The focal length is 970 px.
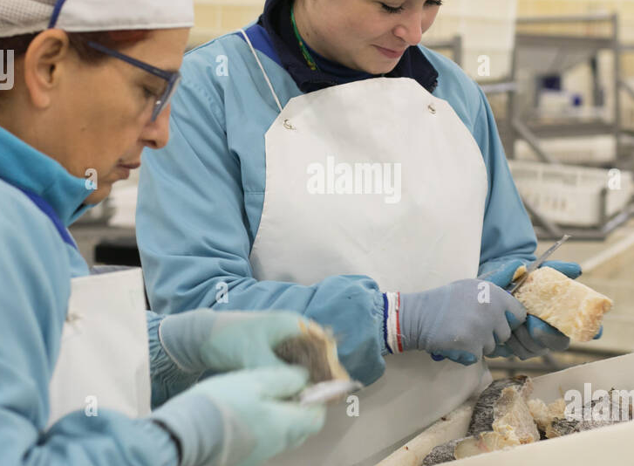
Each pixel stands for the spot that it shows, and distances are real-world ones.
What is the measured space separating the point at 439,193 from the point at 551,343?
35 cm

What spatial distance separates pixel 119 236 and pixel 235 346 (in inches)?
97.5

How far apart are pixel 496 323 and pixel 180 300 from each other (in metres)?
0.53

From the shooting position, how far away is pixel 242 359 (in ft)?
4.10

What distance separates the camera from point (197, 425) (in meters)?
0.98

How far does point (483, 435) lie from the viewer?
62.3 inches

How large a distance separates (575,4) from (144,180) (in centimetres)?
477

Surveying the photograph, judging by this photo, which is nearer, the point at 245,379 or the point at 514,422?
the point at 245,379

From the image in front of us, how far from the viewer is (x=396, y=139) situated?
1.83 meters

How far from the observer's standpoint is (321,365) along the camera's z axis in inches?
47.7

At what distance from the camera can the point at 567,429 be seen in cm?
163

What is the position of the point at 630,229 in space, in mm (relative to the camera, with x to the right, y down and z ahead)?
(1765, -22, 5421)

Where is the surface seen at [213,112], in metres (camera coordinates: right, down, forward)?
(-0.18, -0.21, 1.73)

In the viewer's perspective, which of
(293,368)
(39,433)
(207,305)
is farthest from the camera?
(207,305)

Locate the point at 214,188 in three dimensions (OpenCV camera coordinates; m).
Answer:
(-0.18, -0.08, 1.70)

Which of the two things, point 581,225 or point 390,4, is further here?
point 581,225

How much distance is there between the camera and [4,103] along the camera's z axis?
41.9 inches

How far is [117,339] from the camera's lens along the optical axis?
3.80ft

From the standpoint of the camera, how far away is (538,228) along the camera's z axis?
12.7 feet

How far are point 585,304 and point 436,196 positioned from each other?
346 mm

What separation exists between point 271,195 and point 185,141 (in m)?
0.18

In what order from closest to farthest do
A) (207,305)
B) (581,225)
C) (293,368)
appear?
(293,368) < (207,305) < (581,225)

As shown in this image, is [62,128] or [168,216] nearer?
[62,128]
